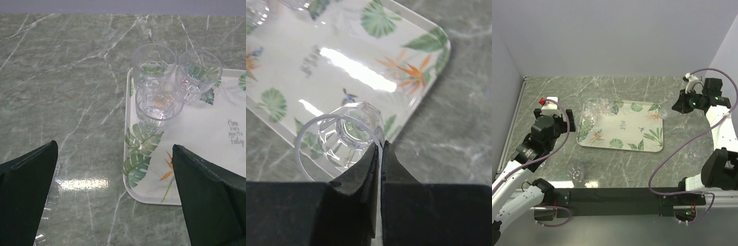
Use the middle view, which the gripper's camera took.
Camera-to-green marble table at pixel (467, 133) range in millimetres?
301mm

Need depth of the spot at pixel (416, 99) from the camera. Give it in millimetres.
323mm

For the spot at pixel (422, 59) and the spot at pixel (284, 37), which is farther from the camera?
the spot at pixel (284, 37)

which is nearer, the spot at pixel (430, 18) or the spot at pixel (280, 113)
the spot at pixel (430, 18)

In three-dimensional space, how far apart are the spot at pixel (280, 113) and the green marble table at pixel (467, 133) in millimetres?
345mm

What's the range from the camera to the spot at pixel (471, 142) in millimetres?
299mm

Tell me the distance from the viewpoint to the spot at pixel (247, 33). Give it in millimetres.
440mm

Using depth, how far is the spot at pixel (422, 59) from the spot at pixel (416, 99) in millimetres?
66mm

